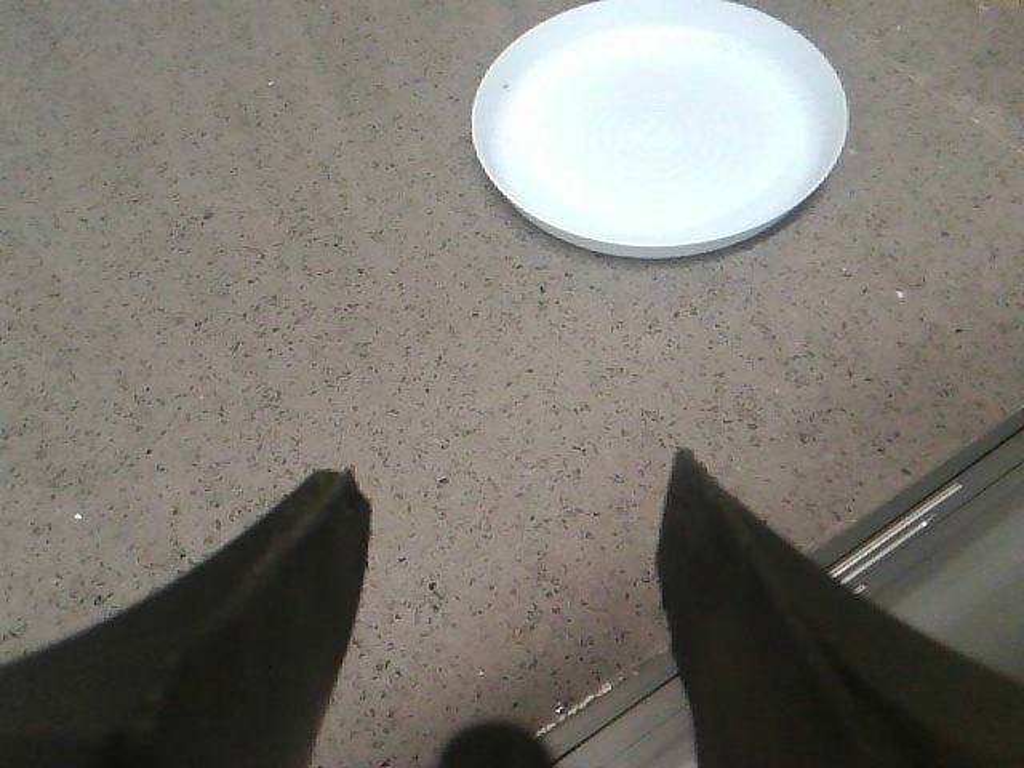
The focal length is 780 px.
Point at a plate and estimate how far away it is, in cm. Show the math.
Pixel: (660, 125)
Opposite edges: (472, 129), (847, 129)
Size in the image = 847 - 472 = 375 px
Physical size ≈ 18.1 cm
Distance from the camera = focal length * physical size / size in the image = 780 * 18.1 / 375 = 37.6 cm
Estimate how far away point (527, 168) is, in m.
0.396
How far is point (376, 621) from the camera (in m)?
0.286
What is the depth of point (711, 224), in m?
0.366
